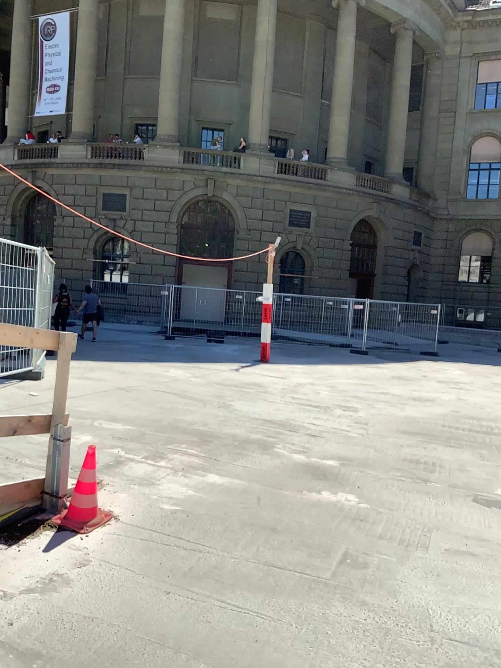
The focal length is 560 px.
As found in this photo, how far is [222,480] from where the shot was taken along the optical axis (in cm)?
416

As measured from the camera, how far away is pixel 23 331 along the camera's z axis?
11.0ft

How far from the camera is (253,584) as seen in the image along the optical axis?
2.83m

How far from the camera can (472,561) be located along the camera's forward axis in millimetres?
3215

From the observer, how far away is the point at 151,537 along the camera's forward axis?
328cm

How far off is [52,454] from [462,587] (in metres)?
2.51

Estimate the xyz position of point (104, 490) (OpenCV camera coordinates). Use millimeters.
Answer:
(-1021, 1099, 3877)

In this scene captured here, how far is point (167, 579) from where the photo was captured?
112 inches

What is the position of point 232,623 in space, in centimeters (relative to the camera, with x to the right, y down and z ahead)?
(-9, 131, 252)

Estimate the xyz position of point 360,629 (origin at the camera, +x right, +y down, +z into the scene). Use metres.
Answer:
(0.49, 1.34, 2.53)

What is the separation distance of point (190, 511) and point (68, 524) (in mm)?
767

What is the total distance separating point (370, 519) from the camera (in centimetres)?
364

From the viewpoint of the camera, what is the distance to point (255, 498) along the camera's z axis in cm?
388

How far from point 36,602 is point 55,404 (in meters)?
1.27

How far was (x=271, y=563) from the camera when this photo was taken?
3.04 meters
